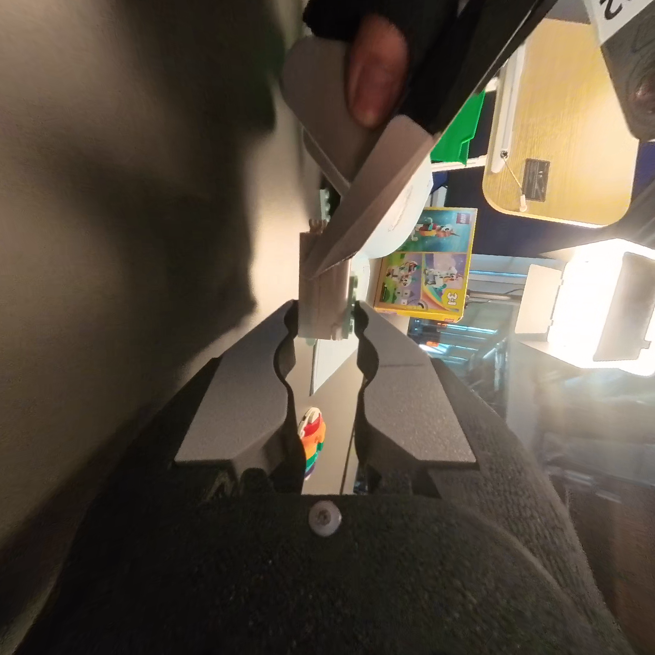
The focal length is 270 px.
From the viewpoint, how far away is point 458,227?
46.3 centimetres

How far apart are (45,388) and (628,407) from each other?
4.003 m

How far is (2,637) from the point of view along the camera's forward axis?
0.208 feet

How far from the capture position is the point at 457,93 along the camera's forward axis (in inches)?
3.06

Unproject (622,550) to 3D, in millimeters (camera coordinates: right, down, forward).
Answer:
(2930, 2218, 2730)

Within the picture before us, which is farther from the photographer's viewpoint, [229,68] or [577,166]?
[577,166]

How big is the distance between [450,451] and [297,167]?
0.529ft

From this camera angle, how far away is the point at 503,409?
4529 mm

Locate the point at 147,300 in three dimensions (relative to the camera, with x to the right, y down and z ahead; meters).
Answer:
(-0.055, -0.008, 0.084)

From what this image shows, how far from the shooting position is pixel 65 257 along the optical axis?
0.064 meters

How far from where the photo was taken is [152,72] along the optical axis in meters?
0.076

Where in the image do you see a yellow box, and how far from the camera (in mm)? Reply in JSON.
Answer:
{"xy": [425, 262], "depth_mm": 466}

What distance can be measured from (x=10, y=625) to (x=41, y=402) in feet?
0.174

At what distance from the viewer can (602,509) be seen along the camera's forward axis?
9.825 feet

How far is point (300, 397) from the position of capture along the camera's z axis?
218mm

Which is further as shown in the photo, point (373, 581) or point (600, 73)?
point (600, 73)

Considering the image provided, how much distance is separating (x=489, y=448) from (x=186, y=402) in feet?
0.264

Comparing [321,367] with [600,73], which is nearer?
[321,367]

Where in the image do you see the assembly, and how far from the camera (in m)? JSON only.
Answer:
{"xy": [324, 301], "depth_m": 0.125}
